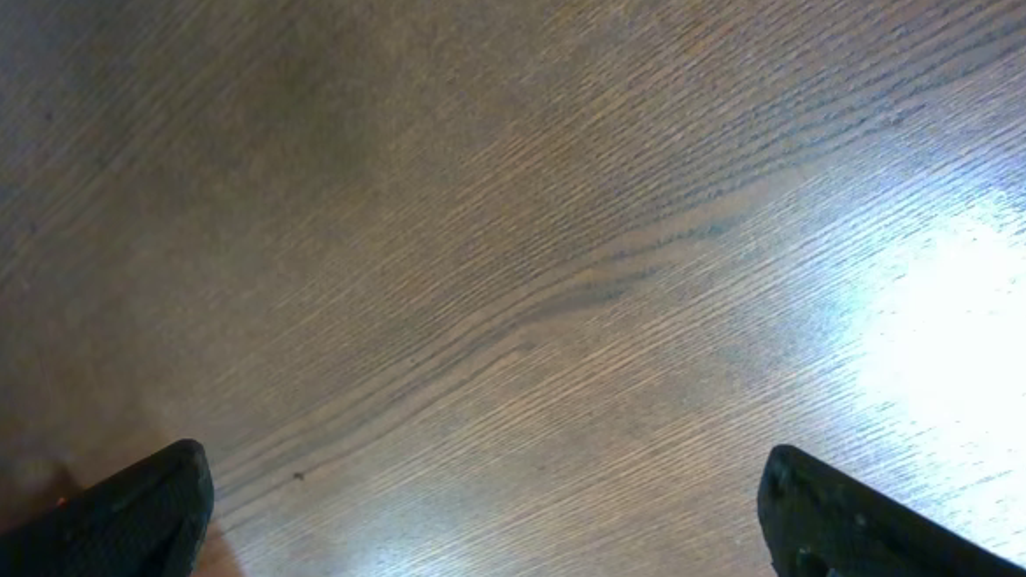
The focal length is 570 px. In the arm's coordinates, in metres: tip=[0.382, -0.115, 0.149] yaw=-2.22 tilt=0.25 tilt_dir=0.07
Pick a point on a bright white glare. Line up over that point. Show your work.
Bright white glare: at (961, 302)
Where the gripper would land: (545, 261)
Error right in the picture ≈ 0.162 m
Error up in the picture ≈ -0.009 m
Picture right, in the arm's axes = (cos(yaw), sin(yaw)) = (cos(-2.22), sin(-2.22)) = (-0.605, -0.797)
Picture up, in the arm's axes = (-sin(yaw), cos(yaw)) = (0.797, -0.605)
Move = error right × picture right + error up × picture up = 0.162 × (-0.605, -0.797) + (-0.009) × (0.797, -0.605) = (-0.105, -0.124) m
Target = tip + move = (0.382, -0.115) + (-0.105, -0.124) = (0.277, -0.239) m
Length of the move = √((-0.105)² + (-0.124)²) = 0.162 m
Lined up before the move (within 0.02 m)? 0.162 ≥ 0.02, so no
